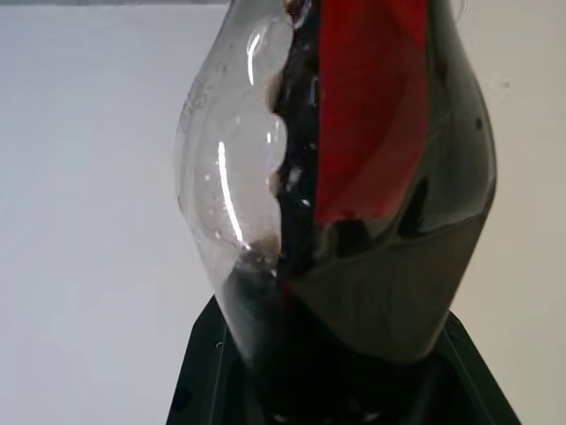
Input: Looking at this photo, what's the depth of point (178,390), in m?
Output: 0.063 meters or so.
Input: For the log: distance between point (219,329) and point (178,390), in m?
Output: Approximately 0.013 meters.
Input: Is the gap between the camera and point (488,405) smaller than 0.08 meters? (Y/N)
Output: Y.
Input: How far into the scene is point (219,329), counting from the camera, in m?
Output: Roughly 0.070 meters.
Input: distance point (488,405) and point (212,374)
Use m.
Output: Best guess: 0.049 meters.
